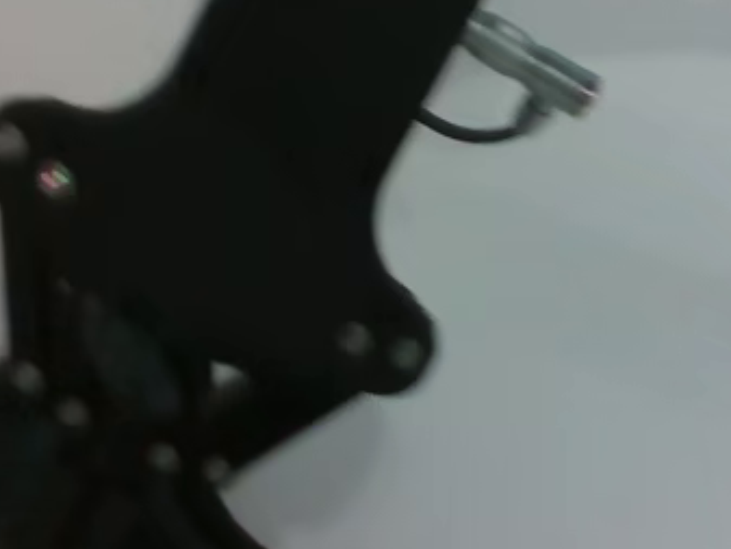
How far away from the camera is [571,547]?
318 millimetres

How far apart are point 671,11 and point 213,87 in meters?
0.337

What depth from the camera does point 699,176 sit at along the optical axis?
44.1 centimetres

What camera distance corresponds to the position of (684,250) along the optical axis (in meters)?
0.410

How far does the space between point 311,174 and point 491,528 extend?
12.7 cm

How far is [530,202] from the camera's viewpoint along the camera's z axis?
410 mm

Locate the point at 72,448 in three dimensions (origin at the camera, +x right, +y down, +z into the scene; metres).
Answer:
(-0.055, 0.033, 0.250)

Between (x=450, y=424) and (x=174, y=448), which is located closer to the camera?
(x=174, y=448)

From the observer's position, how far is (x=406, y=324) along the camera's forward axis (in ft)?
0.746

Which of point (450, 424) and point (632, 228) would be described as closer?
point (450, 424)

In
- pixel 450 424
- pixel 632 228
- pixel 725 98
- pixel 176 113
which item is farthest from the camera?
pixel 725 98

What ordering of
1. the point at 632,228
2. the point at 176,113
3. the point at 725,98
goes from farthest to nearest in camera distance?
the point at 725,98
the point at 632,228
the point at 176,113

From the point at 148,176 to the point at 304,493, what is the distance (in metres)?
0.117

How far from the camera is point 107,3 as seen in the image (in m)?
0.436

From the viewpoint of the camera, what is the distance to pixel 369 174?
0.227 m

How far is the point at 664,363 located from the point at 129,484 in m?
0.177

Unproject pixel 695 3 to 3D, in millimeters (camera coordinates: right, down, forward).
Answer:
(132, -109, 526)

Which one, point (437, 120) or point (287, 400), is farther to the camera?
point (437, 120)

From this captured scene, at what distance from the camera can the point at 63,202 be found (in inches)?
8.57

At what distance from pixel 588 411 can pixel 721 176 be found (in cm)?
13.0

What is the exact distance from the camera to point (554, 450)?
1.112 feet

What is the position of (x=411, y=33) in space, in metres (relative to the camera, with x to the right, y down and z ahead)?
(0.008, -0.041, 0.225)

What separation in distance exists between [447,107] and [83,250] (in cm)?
23.7
